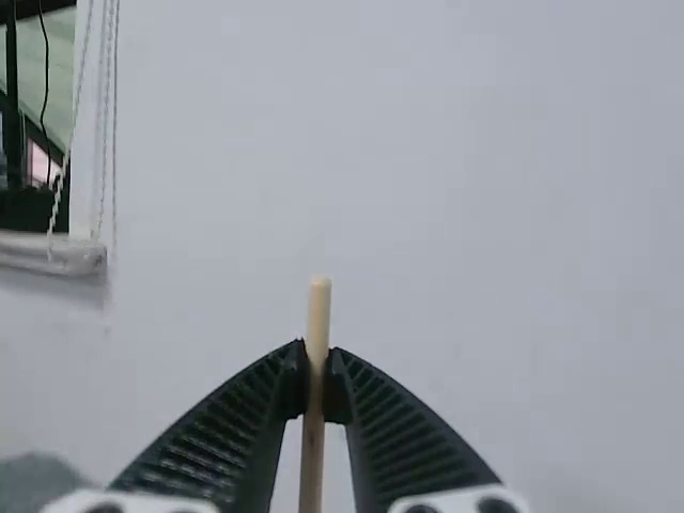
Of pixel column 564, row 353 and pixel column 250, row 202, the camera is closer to pixel column 564, row 353.
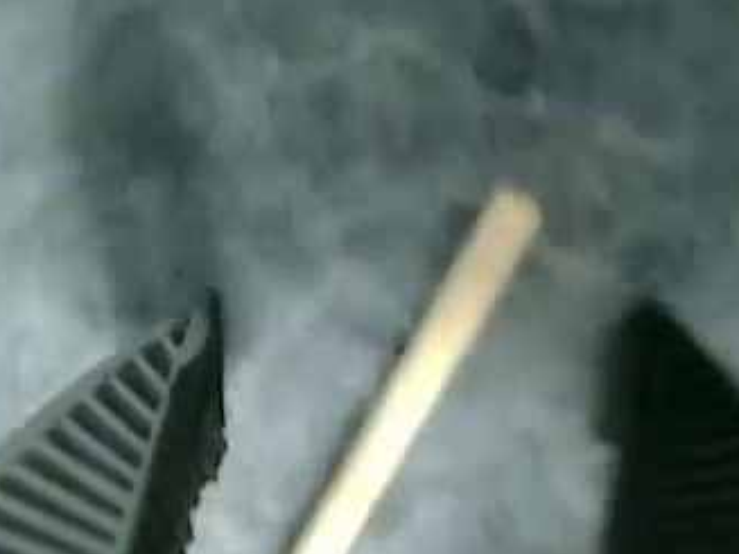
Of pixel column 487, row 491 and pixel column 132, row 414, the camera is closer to pixel column 132, row 414.
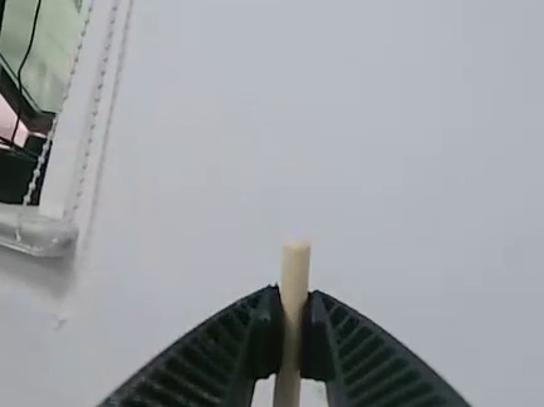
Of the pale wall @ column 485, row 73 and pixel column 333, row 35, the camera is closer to the pale wall @ column 485, row 73.
